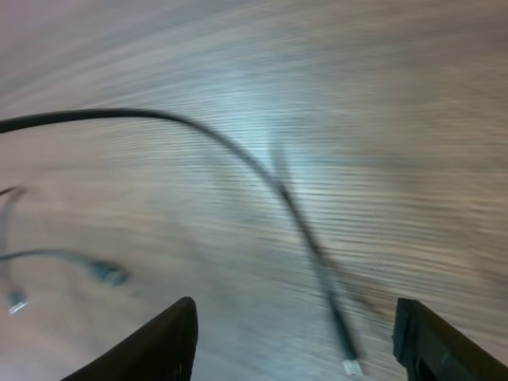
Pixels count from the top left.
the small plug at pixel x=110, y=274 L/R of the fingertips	Left
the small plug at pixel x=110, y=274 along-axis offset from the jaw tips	17 centimeters
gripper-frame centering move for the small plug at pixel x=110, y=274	17 centimeters to the left; 12 centimeters down
